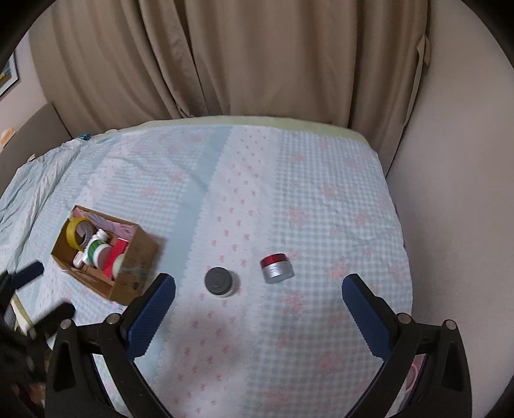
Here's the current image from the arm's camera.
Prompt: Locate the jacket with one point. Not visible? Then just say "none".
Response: none

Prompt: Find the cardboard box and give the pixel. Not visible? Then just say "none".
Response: (x=138, y=270)

